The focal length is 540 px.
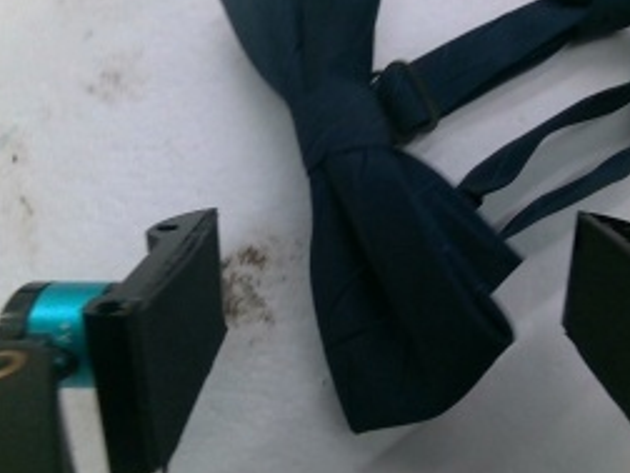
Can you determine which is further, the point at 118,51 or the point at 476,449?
the point at 118,51

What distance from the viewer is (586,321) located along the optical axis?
91 millimetres

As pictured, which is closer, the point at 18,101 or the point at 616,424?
the point at 616,424

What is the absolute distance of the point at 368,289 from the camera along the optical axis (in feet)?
0.353

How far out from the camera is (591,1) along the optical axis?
0.131 m

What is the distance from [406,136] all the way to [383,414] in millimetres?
66

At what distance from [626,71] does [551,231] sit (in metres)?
0.049

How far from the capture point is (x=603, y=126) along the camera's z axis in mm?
131

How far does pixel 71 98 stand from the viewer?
16.0cm

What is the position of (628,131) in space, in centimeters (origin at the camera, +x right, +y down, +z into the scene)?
(7.8, -2.6, 13.0)

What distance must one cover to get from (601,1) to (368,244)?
89mm

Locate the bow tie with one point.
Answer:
(381, 186)

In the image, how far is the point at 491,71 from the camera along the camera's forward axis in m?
0.134

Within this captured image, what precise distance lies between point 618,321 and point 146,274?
72 millimetres

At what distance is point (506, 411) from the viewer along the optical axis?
0.381 feet

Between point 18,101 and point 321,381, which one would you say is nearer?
point 321,381

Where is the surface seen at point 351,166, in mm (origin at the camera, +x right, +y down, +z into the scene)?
(7, -14, 105)

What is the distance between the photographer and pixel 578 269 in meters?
0.093
